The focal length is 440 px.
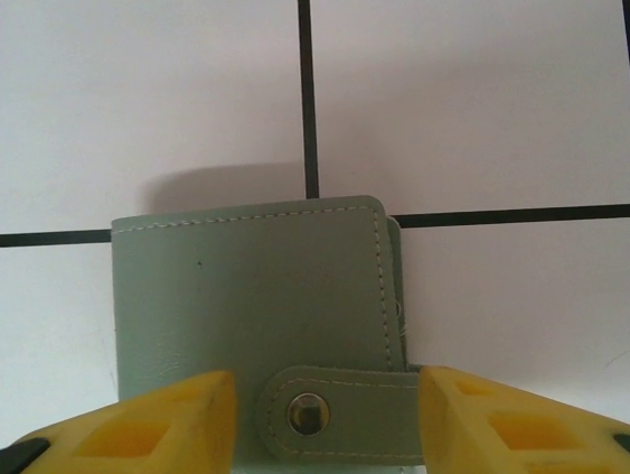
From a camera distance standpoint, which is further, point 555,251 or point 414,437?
point 555,251

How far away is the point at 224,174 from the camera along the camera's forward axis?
5.21 inches

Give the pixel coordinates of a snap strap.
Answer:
(373, 417)

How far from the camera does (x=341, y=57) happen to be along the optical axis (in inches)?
5.29

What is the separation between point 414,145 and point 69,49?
111 mm

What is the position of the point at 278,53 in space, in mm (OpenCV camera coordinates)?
(-11, -57, 135)

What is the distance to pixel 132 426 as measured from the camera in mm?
72

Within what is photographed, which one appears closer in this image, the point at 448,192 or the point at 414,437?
the point at 414,437

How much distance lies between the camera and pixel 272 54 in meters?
0.135

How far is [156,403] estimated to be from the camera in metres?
0.075

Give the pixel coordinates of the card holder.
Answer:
(248, 293)

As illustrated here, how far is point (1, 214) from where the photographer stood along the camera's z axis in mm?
133

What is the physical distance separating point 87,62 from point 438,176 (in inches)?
4.47

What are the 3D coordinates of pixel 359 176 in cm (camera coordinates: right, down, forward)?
(1.3, -1.8, 13.1)

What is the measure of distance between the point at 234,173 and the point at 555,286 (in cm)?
10.0

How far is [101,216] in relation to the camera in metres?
0.132

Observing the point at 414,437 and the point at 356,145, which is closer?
the point at 414,437

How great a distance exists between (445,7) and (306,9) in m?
0.043

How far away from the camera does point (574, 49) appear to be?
13.3 cm
